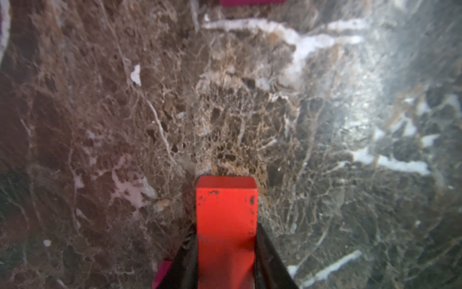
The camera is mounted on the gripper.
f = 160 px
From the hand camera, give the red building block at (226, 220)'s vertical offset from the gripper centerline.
up by 2.0 cm
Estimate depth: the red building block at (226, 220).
7.9 cm
